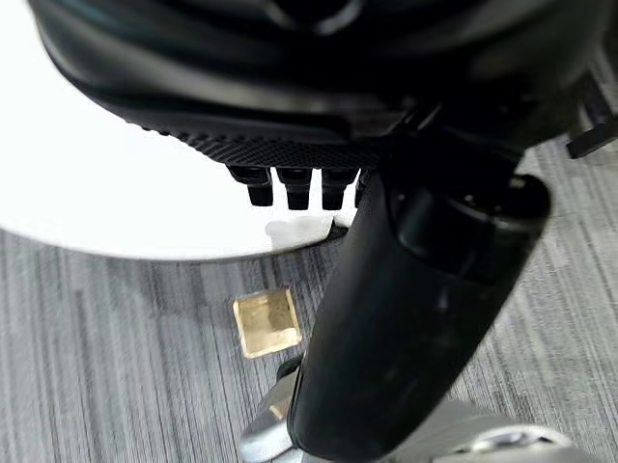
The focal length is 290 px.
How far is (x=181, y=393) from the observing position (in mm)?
570

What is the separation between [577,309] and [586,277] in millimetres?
77

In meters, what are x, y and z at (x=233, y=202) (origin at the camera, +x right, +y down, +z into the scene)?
(-0.080, -0.035, 0.260)

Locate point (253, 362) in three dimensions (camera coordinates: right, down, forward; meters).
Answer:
(-0.140, 0.238, 0.587)

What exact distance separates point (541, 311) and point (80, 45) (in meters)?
0.80

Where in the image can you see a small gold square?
(267, 320)

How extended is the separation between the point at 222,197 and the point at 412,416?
9.37 inches

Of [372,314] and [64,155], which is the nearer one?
[372,314]

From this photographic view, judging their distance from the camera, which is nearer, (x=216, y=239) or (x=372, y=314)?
(x=372, y=314)

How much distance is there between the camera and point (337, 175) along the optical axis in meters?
0.13

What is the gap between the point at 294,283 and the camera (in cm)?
62.1

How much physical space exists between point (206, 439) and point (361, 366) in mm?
647

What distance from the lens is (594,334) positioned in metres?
0.64

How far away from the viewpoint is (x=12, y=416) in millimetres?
547

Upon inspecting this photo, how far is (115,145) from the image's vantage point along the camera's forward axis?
26.7cm

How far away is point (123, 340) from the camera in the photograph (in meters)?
0.58

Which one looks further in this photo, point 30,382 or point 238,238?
point 30,382

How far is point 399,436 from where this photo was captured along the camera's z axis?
6.9cm
